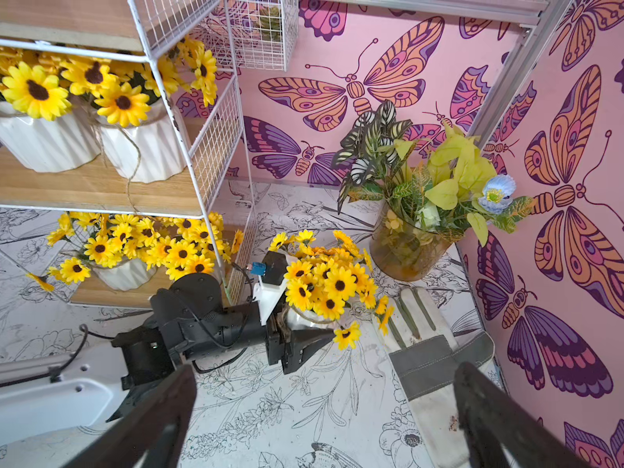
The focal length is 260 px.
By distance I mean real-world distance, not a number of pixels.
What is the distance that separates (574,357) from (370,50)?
0.583 m

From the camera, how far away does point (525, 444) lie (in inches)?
2.44

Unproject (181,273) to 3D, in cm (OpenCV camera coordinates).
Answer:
(-19.2, 5.4, 40.0)

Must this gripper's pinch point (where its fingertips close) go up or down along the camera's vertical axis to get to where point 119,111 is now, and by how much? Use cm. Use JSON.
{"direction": "up", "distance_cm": 14.4}

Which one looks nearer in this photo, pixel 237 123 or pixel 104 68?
pixel 104 68

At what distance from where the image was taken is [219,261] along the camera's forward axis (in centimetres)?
36.6

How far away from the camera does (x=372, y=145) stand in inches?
17.15

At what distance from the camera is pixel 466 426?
87 mm

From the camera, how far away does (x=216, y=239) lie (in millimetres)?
401

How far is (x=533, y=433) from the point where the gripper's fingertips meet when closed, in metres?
0.059

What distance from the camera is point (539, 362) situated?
0.411m

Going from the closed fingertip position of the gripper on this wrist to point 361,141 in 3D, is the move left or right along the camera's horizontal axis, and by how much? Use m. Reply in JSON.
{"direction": "right", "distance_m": 0.079}

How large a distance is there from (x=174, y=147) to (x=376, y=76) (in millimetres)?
427

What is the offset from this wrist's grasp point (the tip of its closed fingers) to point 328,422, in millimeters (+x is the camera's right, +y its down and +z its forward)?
(21, 218, 306)

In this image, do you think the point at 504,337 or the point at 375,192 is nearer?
the point at 375,192

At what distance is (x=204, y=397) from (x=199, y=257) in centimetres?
20.7

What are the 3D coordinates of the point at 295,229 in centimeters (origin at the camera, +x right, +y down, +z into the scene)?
(-3.8, -1.0, 62.4)

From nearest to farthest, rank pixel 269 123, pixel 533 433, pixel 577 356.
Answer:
pixel 533 433 → pixel 577 356 → pixel 269 123

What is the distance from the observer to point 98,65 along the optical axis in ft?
0.706

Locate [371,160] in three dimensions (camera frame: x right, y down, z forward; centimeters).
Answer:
(10.1, -11.6, 43.4)

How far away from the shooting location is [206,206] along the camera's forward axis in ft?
1.033

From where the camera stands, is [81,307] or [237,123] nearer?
[237,123]

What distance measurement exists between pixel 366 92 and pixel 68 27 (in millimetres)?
499

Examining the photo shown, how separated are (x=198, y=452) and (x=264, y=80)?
0.622 metres

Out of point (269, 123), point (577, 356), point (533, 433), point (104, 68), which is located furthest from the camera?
point (269, 123)

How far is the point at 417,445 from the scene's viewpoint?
1.276 ft

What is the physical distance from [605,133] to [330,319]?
1.428ft
